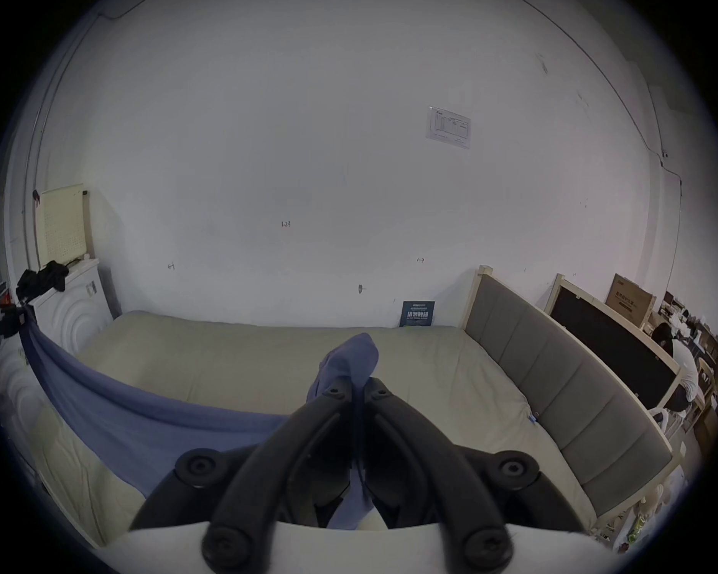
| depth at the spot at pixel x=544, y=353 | 53.6 centimeters |
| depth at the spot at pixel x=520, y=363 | 63.9 centimeters |
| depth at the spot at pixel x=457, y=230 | 93.5 centimeters |
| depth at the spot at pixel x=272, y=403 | 57.4 centimeters |
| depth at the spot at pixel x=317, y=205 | 83.2 centimeters |
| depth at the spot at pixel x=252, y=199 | 78.5 centimeters |
